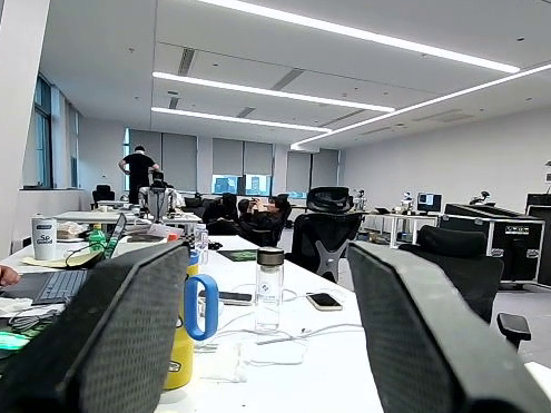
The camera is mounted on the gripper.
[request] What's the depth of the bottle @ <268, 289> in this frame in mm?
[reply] 721 mm
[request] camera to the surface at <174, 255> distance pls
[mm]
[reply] 87 mm
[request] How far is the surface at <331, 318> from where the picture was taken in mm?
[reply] 819 mm
